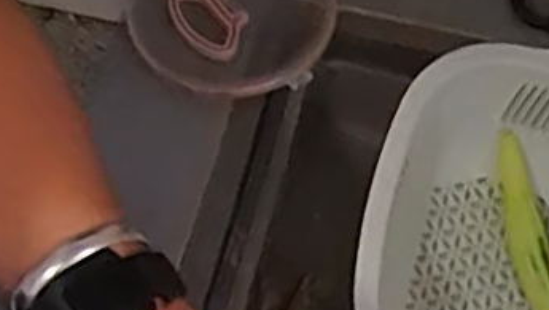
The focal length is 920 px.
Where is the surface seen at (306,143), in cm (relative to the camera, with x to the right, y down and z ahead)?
(2.5, -0.9, 72.5)

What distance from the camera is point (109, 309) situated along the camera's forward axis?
14.49 inches

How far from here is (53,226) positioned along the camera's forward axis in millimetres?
379

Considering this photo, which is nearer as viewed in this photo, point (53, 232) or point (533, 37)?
point (53, 232)

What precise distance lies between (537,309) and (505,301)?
23mm

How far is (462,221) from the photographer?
2.225 feet

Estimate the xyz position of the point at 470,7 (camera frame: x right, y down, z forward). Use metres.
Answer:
(0.139, -0.105, 0.659)

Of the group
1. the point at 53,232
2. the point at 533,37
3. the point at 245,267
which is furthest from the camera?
the point at 533,37

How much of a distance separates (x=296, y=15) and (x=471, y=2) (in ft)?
0.413

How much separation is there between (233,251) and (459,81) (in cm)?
18.8

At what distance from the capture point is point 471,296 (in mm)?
661

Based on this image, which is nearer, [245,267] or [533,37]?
[245,267]

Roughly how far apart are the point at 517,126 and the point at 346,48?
137mm

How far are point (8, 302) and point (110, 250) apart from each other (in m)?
0.048

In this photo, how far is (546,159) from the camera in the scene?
67.5 centimetres

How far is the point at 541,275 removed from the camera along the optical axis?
654 millimetres

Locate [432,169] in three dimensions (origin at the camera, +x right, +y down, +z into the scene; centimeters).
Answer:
(11.2, 1.0, 65.8)

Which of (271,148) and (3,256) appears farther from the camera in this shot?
(271,148)

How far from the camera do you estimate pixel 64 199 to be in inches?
15.07

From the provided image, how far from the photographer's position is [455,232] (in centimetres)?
67.4

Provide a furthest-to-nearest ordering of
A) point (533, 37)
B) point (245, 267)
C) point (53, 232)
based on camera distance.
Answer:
point (533, 37), point (245, 267), point (53, 232)

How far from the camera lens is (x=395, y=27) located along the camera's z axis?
0.655m
